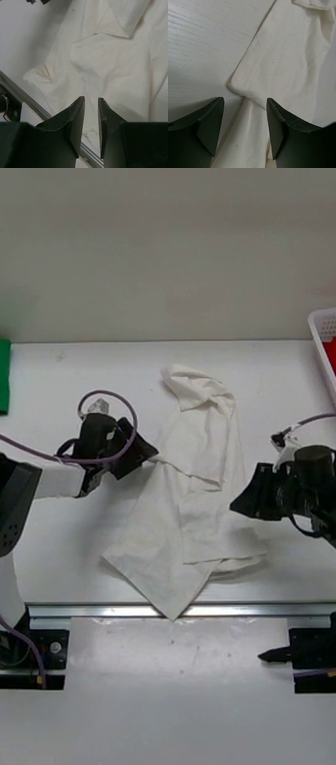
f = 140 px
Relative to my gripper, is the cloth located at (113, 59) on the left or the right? Right
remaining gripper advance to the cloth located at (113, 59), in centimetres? 7.7 cm
